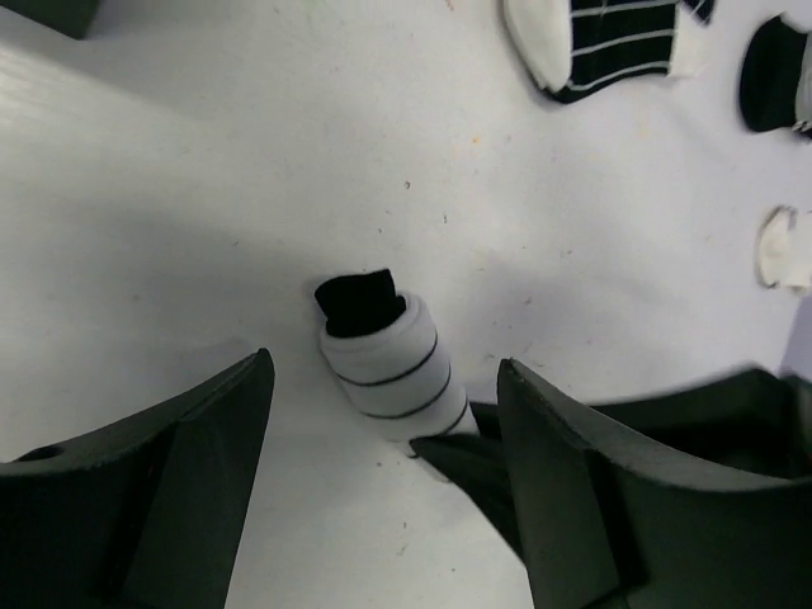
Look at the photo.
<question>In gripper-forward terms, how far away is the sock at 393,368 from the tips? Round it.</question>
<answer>Close to 1 centimetre.</answer>
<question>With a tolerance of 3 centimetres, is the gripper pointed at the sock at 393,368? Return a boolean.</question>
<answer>True</answer>
